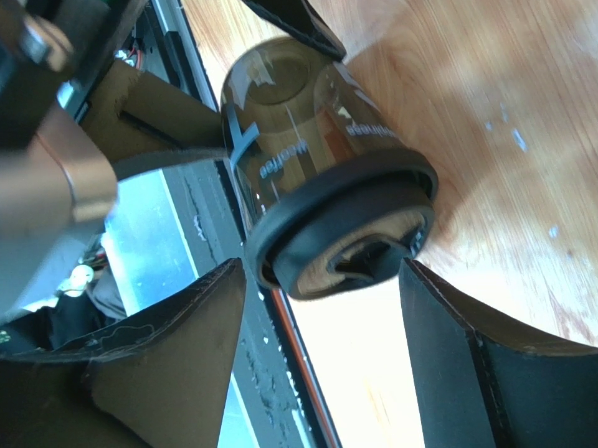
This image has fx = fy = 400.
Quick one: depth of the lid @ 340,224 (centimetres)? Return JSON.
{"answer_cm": 14.0}
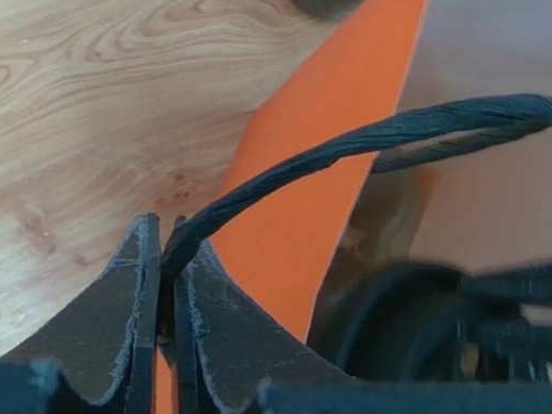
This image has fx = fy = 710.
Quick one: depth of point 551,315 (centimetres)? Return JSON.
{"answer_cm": 18.5}
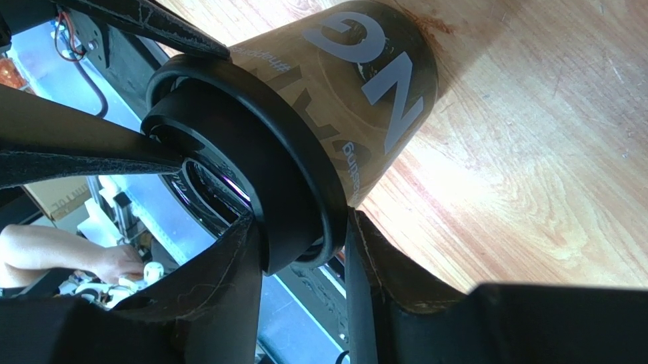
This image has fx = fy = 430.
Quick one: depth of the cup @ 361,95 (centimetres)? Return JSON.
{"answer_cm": 14.5}
